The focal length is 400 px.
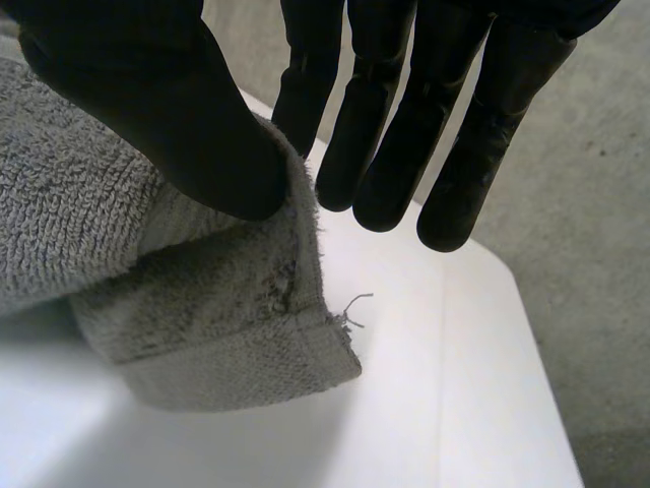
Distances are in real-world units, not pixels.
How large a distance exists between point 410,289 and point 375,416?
0.173m

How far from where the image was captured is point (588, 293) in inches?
25.49

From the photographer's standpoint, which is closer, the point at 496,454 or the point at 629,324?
the point at 496,454

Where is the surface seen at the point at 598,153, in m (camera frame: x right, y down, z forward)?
(0.400, -0.126, 0.572)

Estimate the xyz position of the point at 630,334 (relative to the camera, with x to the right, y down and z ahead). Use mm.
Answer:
(509, 155, 653)

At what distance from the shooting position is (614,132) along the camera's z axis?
557 millimetres

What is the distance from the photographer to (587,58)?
0.535 metres

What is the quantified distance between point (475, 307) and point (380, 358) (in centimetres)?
19.2

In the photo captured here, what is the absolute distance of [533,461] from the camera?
31.0cm

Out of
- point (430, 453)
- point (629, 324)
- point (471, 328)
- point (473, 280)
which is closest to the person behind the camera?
point (430, 453)

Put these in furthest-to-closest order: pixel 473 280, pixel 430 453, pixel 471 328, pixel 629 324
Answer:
pixel 629 324 > pixel 473 280 > pixel 471 328 > pixel 430 453

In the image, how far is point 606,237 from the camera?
60.9 centimetres

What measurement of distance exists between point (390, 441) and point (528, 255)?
0.505 m

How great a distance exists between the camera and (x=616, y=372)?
683 mm

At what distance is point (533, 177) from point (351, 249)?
0.365 meters

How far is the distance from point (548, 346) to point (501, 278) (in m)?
0.228

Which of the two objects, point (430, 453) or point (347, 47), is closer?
point (430, 453)

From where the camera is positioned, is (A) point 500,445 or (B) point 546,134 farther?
(B) point 546,134

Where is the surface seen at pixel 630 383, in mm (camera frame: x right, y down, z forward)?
(533, 247, 684)

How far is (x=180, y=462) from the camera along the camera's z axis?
0.186 metres

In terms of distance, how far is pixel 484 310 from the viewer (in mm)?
458

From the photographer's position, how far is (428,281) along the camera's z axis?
44.7 centimetres

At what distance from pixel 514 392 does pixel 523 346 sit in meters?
0.096
